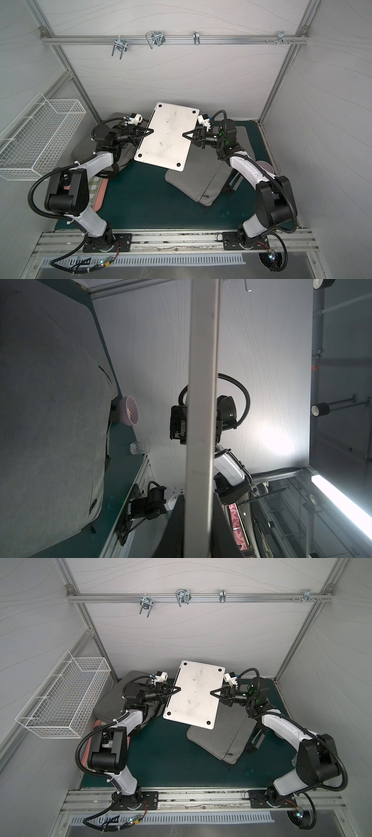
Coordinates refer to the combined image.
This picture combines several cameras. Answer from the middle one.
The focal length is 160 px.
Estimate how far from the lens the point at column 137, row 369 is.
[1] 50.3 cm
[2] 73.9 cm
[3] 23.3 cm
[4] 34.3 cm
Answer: 2
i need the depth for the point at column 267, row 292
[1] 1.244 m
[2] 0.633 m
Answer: 2
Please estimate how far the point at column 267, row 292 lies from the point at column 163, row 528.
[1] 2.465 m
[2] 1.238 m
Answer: 2
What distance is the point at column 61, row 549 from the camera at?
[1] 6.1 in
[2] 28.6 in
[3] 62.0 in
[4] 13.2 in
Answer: 4
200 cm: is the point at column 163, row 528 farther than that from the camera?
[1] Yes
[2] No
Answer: 2
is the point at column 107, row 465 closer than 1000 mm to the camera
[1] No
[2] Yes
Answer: 2
